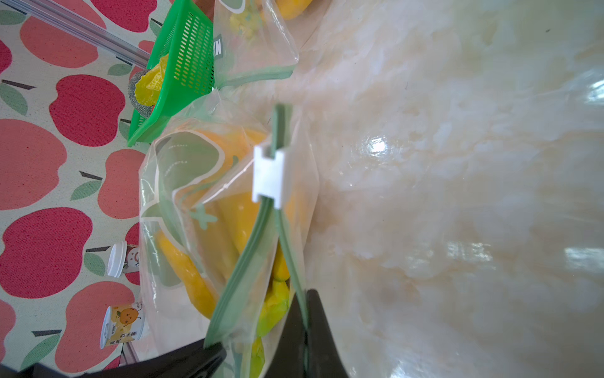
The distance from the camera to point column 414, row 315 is 128 mm.
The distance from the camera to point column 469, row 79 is 133 mm.
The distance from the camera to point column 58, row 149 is 510 mm.
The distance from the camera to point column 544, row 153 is 105 mm.
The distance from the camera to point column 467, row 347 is 109 mm.
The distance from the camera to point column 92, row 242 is 527 mm.
